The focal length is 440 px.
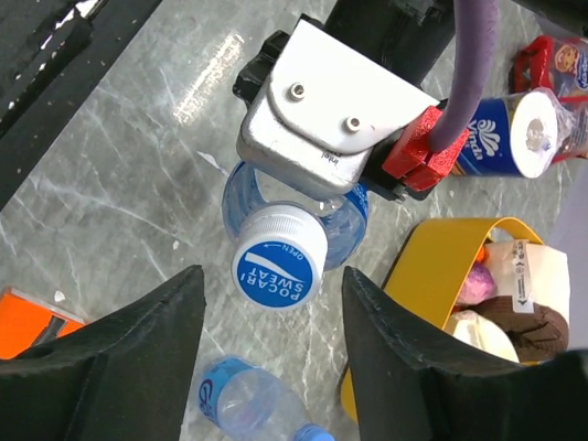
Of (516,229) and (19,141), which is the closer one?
(19,141)

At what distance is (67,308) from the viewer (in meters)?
0.36

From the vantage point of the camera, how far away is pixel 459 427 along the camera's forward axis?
0.171 feet

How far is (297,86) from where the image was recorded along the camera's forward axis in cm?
13.4

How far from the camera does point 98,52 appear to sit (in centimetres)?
36.0

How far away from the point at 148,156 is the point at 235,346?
214 millimetres

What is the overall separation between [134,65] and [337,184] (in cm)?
30.2

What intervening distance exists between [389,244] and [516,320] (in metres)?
0.17

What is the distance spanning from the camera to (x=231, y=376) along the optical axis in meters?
0.39

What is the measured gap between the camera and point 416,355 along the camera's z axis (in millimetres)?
74

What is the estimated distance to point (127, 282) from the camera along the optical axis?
1.269ft

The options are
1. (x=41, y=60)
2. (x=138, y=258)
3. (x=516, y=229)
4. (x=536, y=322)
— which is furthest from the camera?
(x=516, y=229)

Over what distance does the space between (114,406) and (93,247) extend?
32.9 centimetres

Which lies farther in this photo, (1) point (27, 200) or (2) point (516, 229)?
(2) point (516, 229)

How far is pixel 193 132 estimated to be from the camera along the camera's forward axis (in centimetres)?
40.6

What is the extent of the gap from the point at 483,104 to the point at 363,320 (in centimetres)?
53.5

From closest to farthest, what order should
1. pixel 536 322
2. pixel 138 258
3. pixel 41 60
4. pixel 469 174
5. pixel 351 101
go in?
pixel 351 101 < pixel 41 60 < pixel 138 258 < pixel 536 322 < pixel 469 174

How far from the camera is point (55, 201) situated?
349 millimetres

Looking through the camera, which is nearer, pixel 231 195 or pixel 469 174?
pixel 231 195

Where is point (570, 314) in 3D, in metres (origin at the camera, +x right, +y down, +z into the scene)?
(0.441, 0.150, 0.690)

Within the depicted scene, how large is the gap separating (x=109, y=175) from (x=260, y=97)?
274 mm

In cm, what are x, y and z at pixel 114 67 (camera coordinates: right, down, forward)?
(-15.2, -12.9, 36.3)

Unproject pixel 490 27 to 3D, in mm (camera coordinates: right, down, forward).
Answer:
(38, -38, 85)
